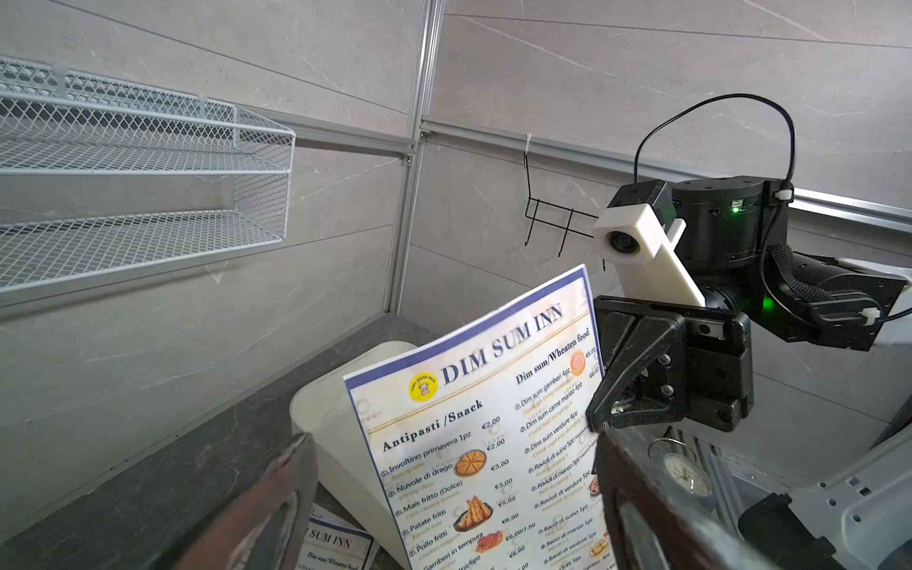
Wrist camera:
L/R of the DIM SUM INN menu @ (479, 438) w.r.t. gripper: right
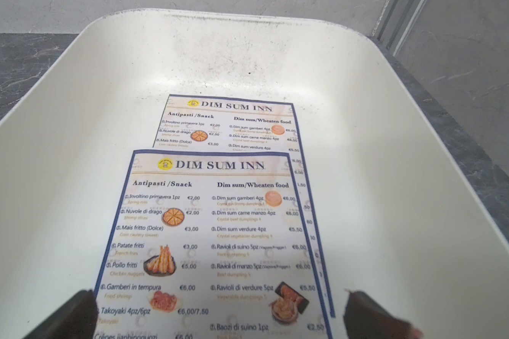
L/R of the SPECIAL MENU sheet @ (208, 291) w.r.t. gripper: left
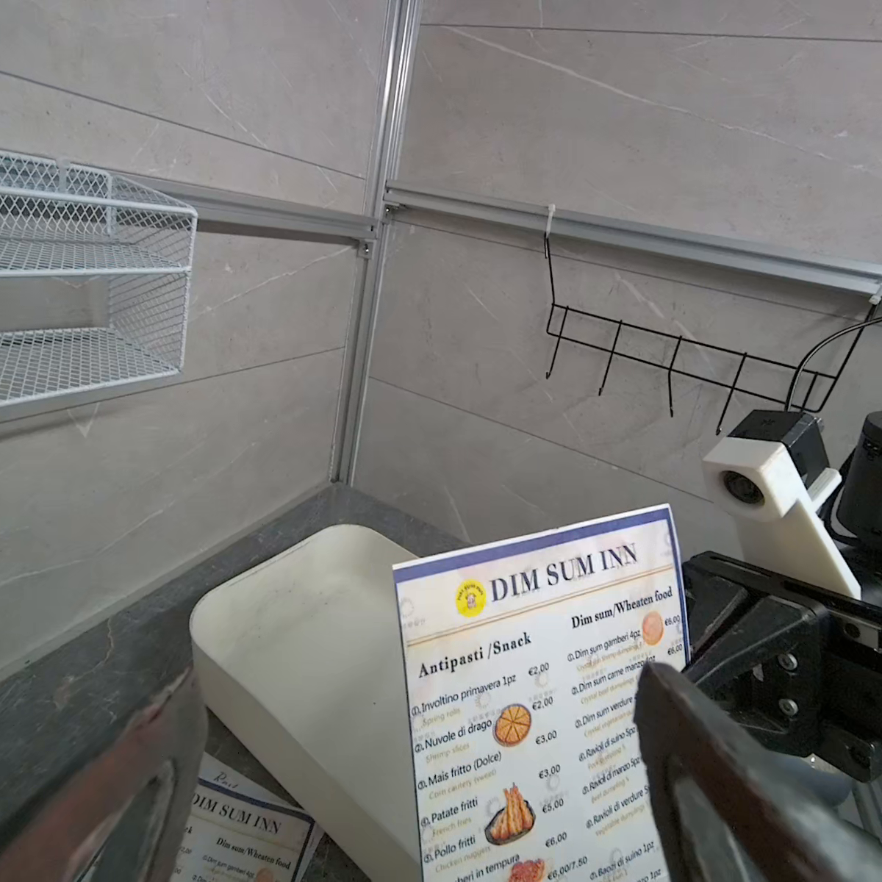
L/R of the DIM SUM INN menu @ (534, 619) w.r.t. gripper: right
